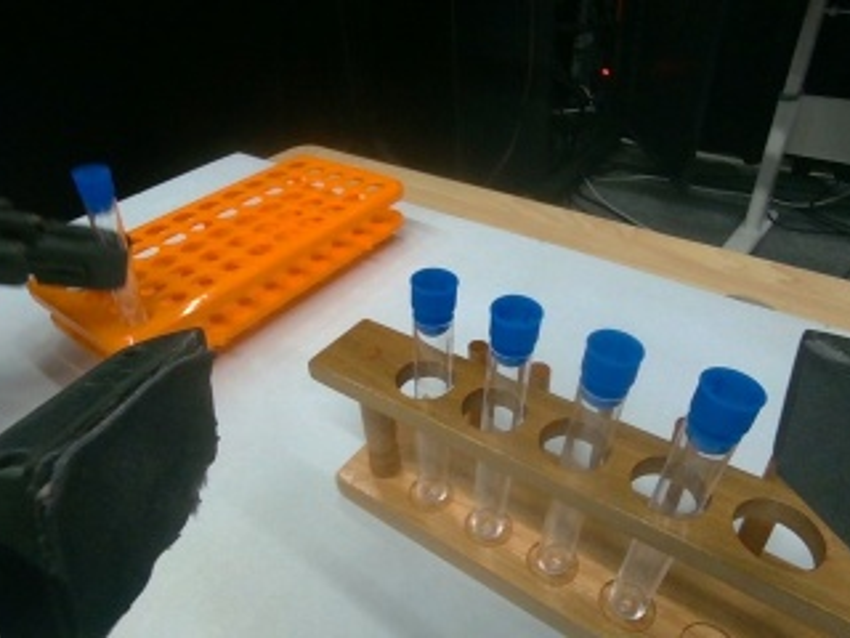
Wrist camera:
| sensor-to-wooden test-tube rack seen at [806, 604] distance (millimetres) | 142 |
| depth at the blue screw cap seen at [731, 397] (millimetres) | 145 |
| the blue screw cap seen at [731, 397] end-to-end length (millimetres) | 22 |
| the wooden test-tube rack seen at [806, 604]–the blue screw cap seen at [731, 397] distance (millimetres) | 54 |
